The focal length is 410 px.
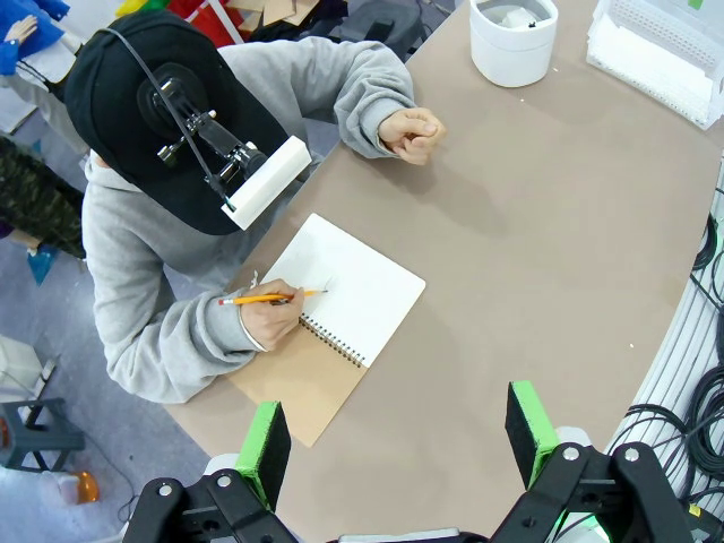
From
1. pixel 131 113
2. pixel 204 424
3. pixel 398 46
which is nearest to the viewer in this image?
pixel 131 113

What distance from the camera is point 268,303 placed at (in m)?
0.515

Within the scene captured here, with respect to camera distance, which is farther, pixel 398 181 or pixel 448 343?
pixel 398 181

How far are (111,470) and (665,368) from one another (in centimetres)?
205.6

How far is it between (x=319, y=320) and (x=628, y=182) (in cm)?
52.1

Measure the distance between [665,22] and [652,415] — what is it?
75.7 centimetres

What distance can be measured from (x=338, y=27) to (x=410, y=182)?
122.8 centimetres

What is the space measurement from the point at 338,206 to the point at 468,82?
0.318 m

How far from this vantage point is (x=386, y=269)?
1.887 ft

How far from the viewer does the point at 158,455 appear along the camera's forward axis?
4.795 feet

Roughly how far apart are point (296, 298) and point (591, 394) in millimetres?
417

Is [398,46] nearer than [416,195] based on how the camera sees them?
No

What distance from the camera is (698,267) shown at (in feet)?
1.905

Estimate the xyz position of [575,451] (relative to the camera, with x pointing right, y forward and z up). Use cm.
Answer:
(5.8, 9.3, -4.7)

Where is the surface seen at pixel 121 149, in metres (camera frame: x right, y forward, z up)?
(-0.239, 0.343, 0.127)

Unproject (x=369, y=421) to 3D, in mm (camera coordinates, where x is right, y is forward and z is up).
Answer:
(9, 527, -193)

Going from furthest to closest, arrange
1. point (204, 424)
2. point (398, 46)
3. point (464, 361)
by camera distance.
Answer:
point (398, 46) → point (204, 424) → point (464, 361)

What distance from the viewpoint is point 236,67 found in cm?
52.4

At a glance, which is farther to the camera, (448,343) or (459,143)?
(459,143)

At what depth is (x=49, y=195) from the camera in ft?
4.531

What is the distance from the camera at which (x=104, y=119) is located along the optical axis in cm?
31.5

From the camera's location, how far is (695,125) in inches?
20.78

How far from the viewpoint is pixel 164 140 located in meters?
0.352
